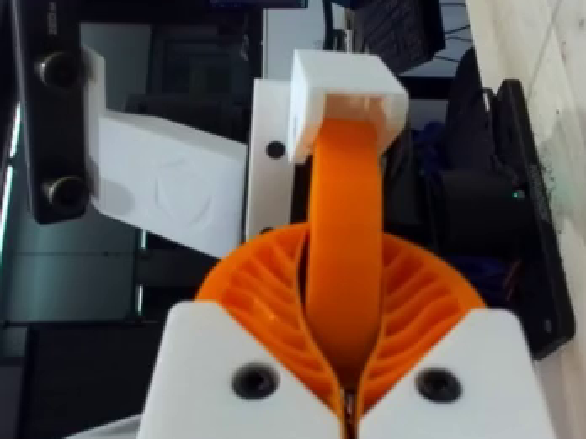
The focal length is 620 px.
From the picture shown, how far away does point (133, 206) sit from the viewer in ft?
0.798

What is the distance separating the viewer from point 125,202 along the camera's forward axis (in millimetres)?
242

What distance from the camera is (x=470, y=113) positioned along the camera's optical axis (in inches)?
22.00

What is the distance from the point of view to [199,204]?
0.805 feet

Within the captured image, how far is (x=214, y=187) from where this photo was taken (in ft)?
0.800

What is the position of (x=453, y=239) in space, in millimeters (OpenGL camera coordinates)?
(109, -14, -412)

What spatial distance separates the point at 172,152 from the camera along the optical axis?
0.787 ft

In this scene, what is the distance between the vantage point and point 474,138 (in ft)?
1.777

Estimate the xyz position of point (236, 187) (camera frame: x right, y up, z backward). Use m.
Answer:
(-0.022, 0.012, -0.242)

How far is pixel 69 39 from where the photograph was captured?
20.6 cm

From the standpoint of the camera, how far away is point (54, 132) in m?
0.217

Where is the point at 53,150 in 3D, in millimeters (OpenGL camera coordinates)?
(-83, 24, -218)
